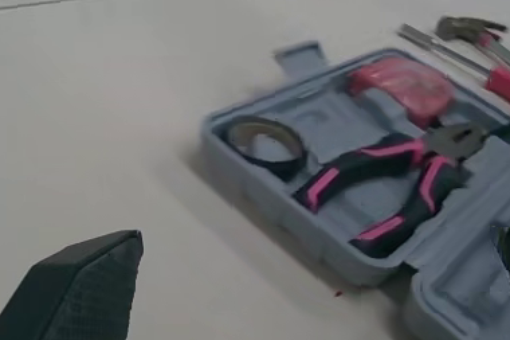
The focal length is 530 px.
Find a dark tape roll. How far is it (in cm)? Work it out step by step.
Location: (243, 128)
Endpoints: (227, 124), (305, 163)
Apparent span = sqrt((305 - 227)^2 + (163 - 124)^2) = 87 px
True span: about 4.5 cm
Depth = focal length * true span / apparent span = 530 * 4.5 / 87 = 27.4 cm
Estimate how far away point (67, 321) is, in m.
0.07
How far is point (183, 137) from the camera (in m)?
0.28
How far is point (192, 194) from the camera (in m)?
0.25
